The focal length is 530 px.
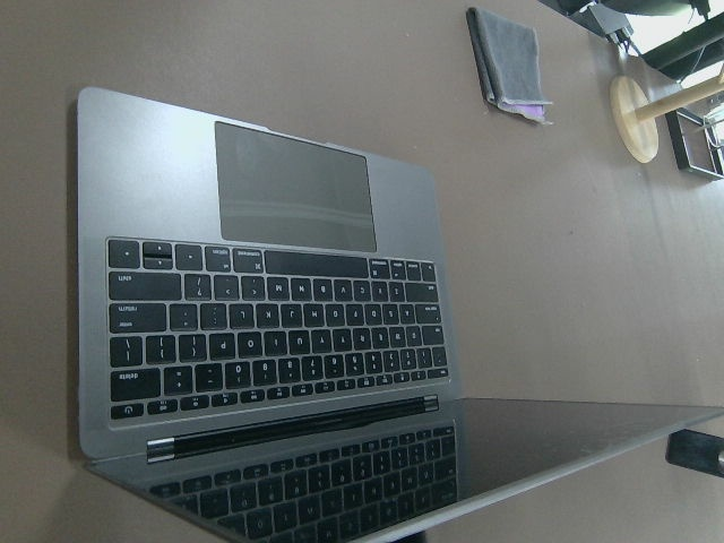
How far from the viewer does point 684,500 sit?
0.721 metres

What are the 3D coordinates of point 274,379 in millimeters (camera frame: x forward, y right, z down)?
(350, -59, 70)

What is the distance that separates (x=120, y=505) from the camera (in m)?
0.285

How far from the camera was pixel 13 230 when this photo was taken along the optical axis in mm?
280

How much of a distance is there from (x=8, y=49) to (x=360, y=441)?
0.304 metres

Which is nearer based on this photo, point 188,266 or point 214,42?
point 188,266

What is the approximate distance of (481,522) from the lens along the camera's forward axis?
1.508 feet

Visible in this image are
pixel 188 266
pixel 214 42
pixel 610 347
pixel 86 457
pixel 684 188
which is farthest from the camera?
pixel 684 188

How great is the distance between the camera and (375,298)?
42.2 centimetres

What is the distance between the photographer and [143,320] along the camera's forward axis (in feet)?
0.999

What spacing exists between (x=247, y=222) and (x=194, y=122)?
7.5 cm

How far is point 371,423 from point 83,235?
0.222 m

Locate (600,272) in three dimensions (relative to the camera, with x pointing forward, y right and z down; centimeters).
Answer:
(70.0, 31.6, -0.3)

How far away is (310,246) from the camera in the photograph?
15.42 inches

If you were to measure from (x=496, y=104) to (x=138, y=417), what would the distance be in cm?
51.4

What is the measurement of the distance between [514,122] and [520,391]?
0.322 m

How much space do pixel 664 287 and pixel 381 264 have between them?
611mm

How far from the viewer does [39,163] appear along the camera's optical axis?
0.294m

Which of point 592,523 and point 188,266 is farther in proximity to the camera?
point 592,523

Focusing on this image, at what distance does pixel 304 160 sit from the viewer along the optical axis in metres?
0.407

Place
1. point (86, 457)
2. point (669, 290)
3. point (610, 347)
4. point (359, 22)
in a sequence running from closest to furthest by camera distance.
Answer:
point (86, 457), point (359, 22), point (610, 347), point (669, 290)

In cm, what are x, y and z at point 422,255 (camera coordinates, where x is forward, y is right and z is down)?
(47.1, 5.4, -1.7)

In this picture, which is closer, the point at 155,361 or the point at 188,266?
the point at 155,361
